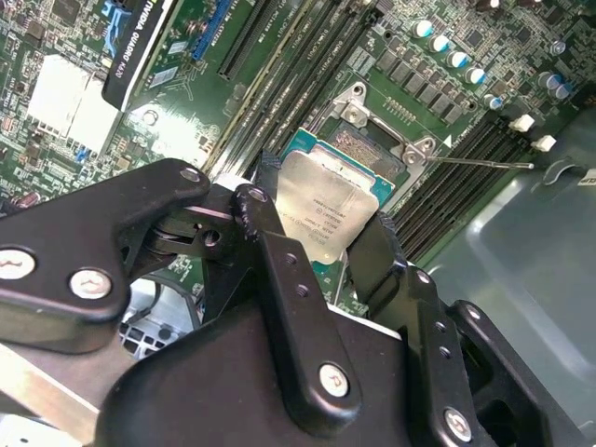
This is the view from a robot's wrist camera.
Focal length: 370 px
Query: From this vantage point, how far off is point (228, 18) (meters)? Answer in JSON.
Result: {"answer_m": 0.198}
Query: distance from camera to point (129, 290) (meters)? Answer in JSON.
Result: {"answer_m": 0.066}
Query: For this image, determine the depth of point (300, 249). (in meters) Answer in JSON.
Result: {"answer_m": 0.094}
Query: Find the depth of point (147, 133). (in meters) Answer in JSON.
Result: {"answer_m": 0.227}
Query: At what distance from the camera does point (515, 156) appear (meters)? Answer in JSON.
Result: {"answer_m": 0.232}
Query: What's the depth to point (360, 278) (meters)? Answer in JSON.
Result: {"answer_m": 0.142}
